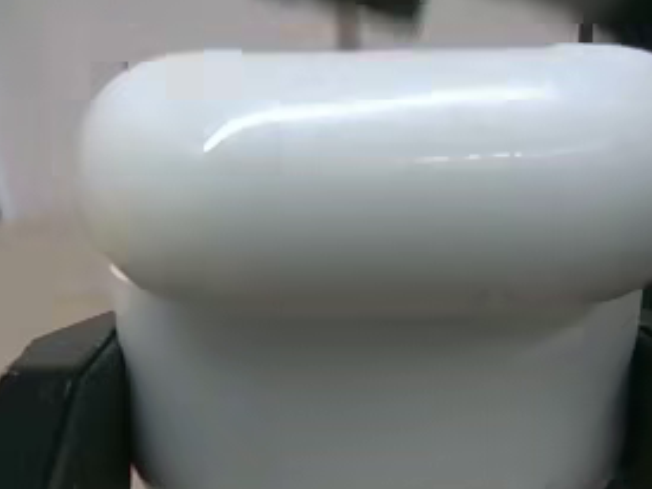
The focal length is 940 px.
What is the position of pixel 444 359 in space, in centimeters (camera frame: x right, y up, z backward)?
(1.0, -1.0, -8.3)

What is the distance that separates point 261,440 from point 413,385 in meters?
0.015

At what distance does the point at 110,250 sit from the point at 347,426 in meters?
0.028

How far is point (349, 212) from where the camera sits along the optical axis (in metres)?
0.070

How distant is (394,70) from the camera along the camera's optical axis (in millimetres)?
73

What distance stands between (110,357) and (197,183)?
0.024m

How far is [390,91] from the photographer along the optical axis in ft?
0.233

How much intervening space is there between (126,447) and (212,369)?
0.015 m

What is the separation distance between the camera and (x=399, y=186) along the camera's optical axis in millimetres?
70

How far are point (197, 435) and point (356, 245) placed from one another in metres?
0.027

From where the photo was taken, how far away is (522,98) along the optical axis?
0.235 ft

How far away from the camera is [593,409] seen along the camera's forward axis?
8.7 centimetres

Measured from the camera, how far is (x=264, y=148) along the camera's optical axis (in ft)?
0.227

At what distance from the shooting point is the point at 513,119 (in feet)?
0.232

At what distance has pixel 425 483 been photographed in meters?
0.086

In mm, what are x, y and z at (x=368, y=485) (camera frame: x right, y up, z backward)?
(4, -22, -86)

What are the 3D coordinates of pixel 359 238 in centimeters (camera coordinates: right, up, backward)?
(0.2, 0.0, -7.1)
